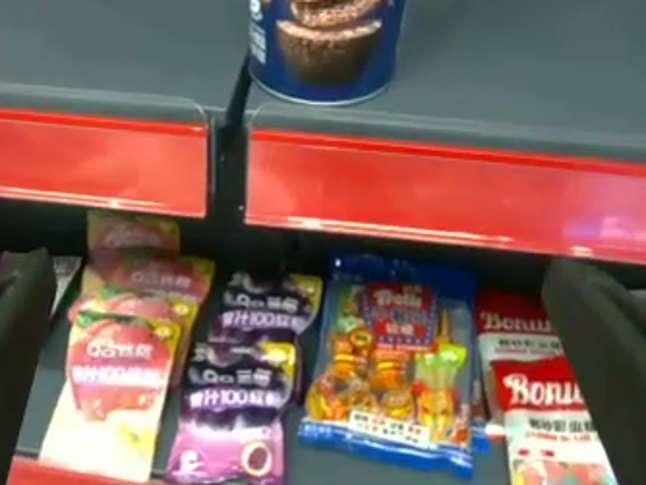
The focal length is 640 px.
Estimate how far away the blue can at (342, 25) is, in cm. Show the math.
Physical size: about 6.1 cm
Opposite edges: (250, 25), (401, 25)
Size in pixels = 401 - 250 = 151 px
Depth = focal length * physical size / size in pixels = 640 * 6.1 / 151 = 25.9 cm
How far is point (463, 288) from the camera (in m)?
0.694
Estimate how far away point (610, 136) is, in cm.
25.5
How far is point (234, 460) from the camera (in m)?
0.589
